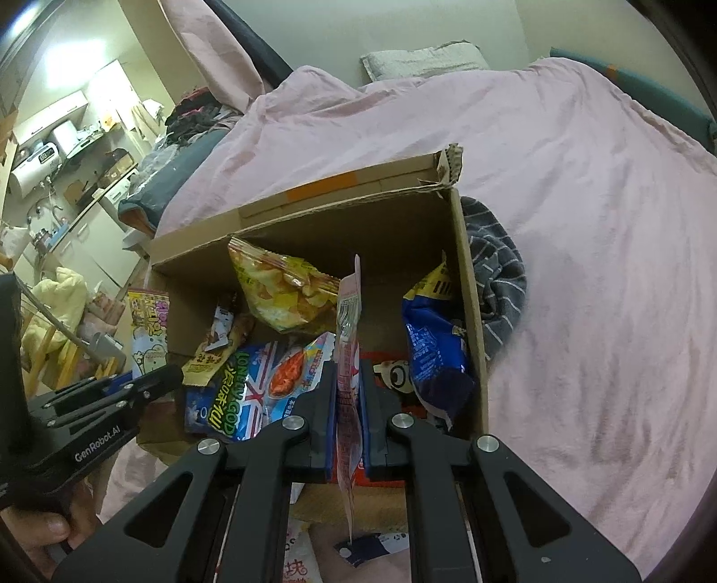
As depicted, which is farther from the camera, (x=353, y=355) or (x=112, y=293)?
(x=112, y=293)

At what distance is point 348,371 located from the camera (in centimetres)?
10.3

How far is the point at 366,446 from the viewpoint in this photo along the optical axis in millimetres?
67

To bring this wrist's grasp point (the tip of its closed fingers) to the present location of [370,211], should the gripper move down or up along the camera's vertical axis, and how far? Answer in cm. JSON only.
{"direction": "up", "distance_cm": 9.0}

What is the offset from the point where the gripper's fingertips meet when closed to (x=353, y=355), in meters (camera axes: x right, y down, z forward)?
(0.001, -0.014, -0.022)

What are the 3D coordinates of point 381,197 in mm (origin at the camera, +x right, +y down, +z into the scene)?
(19, -58, 151)

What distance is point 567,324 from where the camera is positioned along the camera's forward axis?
193mm

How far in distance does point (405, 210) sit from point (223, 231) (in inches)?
11.04

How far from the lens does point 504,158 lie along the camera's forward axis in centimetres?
35.4

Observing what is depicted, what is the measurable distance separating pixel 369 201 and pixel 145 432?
276mm

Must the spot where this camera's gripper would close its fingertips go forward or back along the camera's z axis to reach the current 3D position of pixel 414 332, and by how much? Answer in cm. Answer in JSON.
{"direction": "forward", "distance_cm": 2.3}

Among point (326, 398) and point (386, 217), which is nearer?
point (326, 398)

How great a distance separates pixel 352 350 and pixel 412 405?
88mm

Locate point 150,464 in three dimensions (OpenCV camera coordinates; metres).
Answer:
(-0.251, 0.211, 0.236)

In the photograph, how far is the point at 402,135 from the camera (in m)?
0.550

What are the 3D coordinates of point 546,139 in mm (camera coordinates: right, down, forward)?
(371, -297, 350)

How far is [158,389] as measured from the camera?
14.5cm

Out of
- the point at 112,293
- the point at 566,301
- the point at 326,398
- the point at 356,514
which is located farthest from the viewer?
the point at 112,293

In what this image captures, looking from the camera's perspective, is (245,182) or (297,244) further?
(245,182)

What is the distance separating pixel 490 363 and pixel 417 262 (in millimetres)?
110

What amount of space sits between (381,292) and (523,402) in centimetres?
15.8

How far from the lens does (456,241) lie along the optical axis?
142mm

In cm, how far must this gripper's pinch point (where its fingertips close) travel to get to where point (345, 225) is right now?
9.8

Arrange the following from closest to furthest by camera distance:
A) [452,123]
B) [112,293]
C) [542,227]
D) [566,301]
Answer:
[566,301] → [542,227] → [452,123] → [112,293]

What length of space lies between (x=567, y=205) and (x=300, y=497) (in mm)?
416

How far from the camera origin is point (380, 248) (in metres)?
0.204

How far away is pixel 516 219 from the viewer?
0.928 feet
